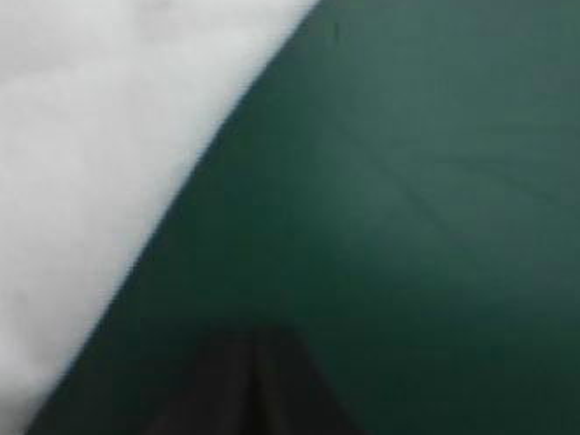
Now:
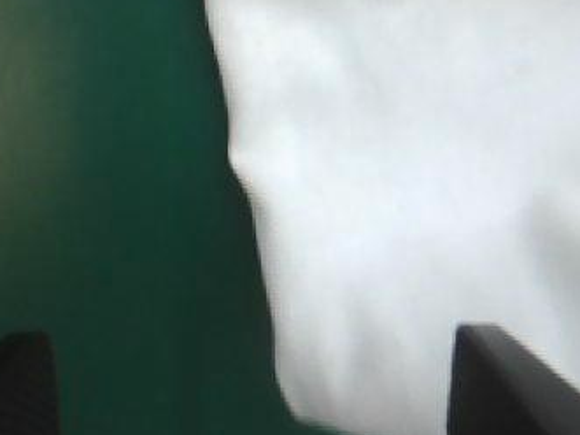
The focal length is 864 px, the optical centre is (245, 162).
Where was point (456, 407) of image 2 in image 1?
on the gripper
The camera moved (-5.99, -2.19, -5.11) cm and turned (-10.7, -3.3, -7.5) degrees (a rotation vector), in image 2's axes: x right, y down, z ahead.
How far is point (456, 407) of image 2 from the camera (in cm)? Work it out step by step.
In image 1: it moves with the camera, so can't triangulate
Depth ≈ 11.5 cm
